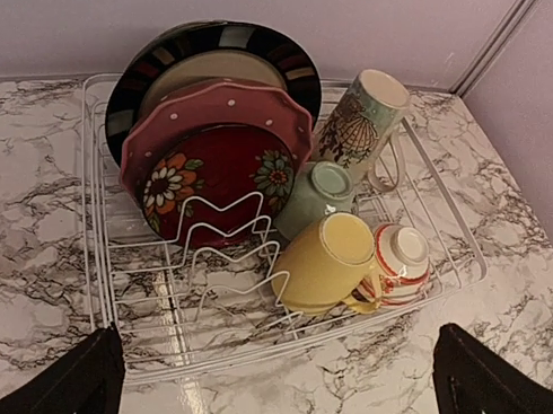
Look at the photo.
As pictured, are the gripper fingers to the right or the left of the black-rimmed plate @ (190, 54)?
right
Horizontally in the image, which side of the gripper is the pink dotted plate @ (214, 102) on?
left
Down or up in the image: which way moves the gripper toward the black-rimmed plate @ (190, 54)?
up
